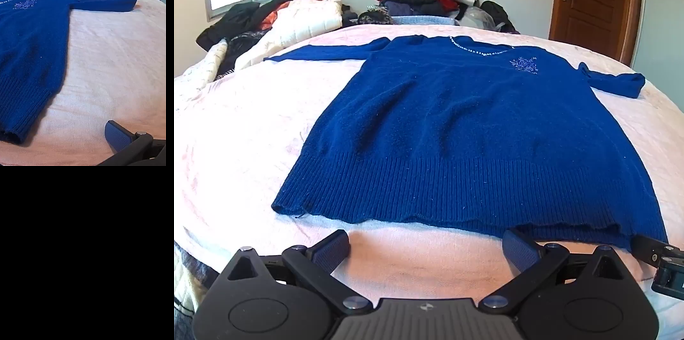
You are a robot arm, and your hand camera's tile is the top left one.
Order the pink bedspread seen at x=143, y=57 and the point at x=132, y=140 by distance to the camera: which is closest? point at x=132, y=140
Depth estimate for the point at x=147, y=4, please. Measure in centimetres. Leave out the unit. 57.4
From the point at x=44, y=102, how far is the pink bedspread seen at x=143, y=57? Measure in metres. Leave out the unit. 0.176
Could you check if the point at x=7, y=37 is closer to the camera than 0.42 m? Yep
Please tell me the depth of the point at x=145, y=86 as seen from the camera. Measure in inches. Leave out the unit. 8.0
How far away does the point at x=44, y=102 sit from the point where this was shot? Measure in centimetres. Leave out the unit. 15.7
